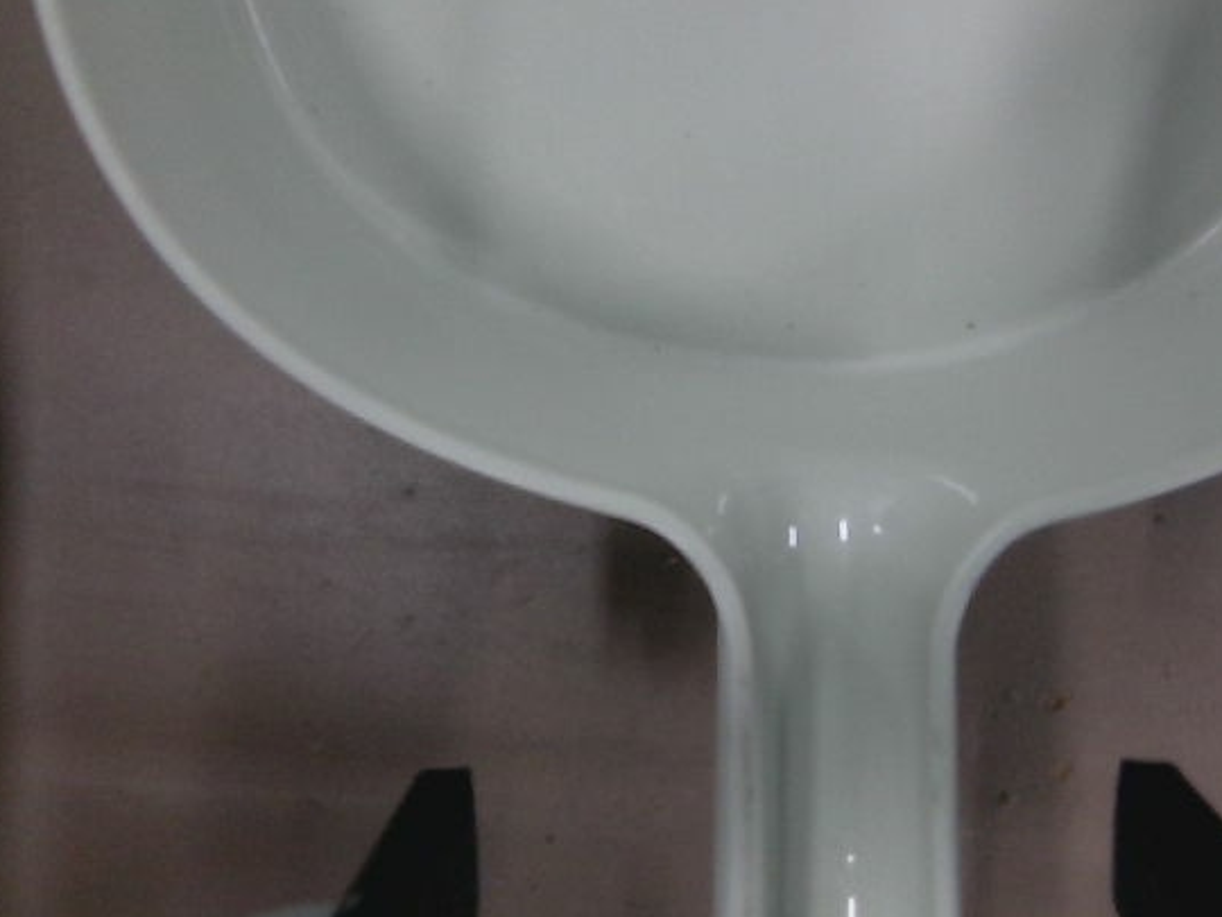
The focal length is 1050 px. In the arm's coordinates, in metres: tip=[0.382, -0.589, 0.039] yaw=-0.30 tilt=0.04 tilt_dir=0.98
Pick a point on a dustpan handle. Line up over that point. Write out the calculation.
Dustpan handle: at (842, 773)
Spot straight below the gripper: (790, 789)
Gap right in the picture ≈ 0.005 m
Gap up in the picture ≈ 0.013 m
Picture right, in the arm's axes = (cos(yaw), sin(yaw)) = (cos(-0.30), sin(-0.30)) = (0.955, -0.296)
Picture up, in the arm's axes = (-sin(yaw), cos(yaw)) = (0.296, 0.955)
Move = gap right · picture right + gap up · picture up = 0.005 · (0.955, -0.296) + 0.013 · (0.296, 0.955) = (0.009, 0.011) m
New position = tip + move = (0.382, -0.589) + (0.009, 0.011) = (0.391, -0.578) m
Distance to move = √(0.009² + 0.011²) = 0.014 m
Lined up before the move (within 0.02 m)? 0.014 < 0.02, so yes
